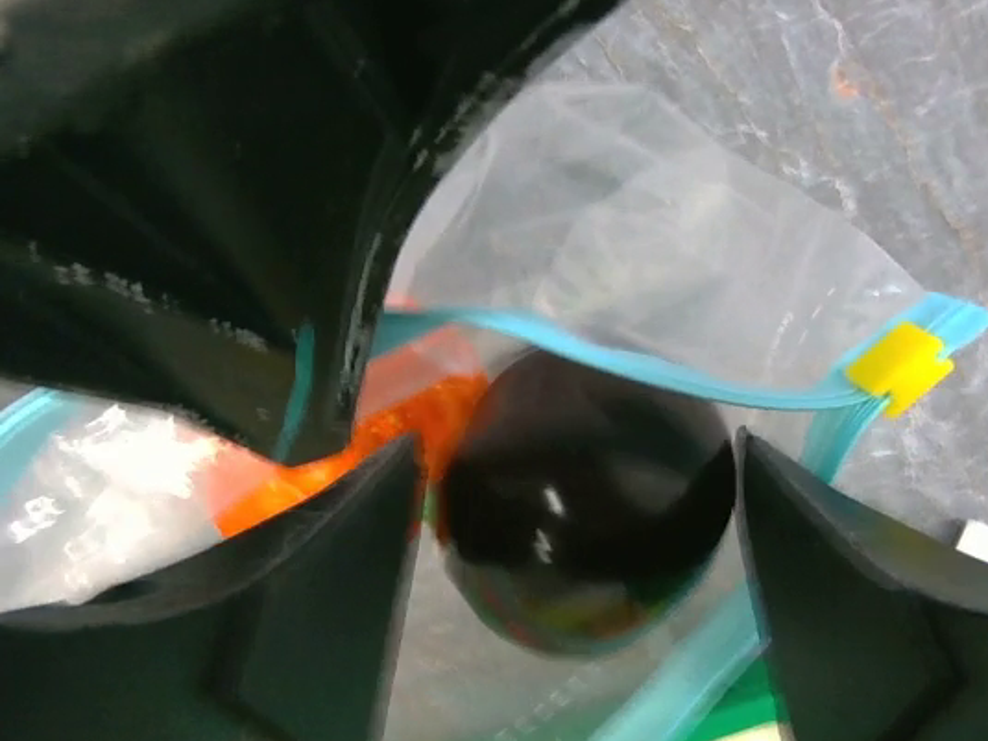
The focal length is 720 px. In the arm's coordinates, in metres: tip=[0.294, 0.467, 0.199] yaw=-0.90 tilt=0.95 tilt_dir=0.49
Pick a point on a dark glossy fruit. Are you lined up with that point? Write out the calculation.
Dark glossy fruit: at (588, 481)
Spot straight below the gripper: (578, 453)
Gap right in the picture ≈ -0.002 m
Gap up in the picture ≈ -0.004 m
Picture right, in the arm's axes = (cos(yaw), sin(yaw)) = (cos(-0.90), sin(-0.90)) = (0.622, -0.783)
Picture up, in the arm's axes = (-sin(yaw), cos(yaw)) = (0.783, 0.622)
Move = gap right * picture right + gap up * picture up = -0.002 * (0.622, -0.783) + (-0.004) * (0.783, 0.622) = (-0.004, -0.001) m
Target = tip + move = (0.294, 0.467) + (-0.004, -0.001) = (0.290, 0.466) m
Length of the move = sqrt((-0.004)^2 + (-0.001)^2) = 0.004 m
Lined up (within 0.02 m)? 0.004 < 0.02, so yes
